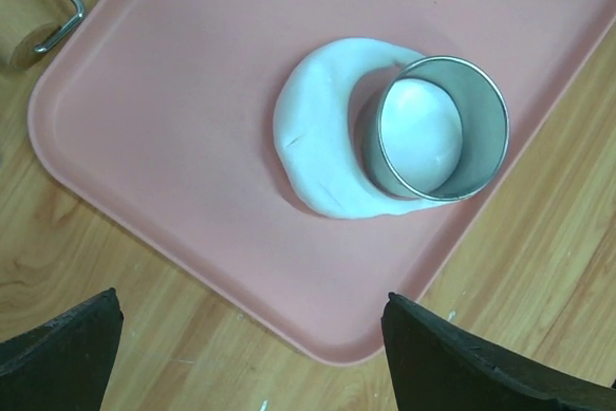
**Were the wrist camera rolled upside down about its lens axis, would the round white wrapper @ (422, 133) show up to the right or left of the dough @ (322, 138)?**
Left.

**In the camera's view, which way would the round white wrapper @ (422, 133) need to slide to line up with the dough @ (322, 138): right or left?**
Left.

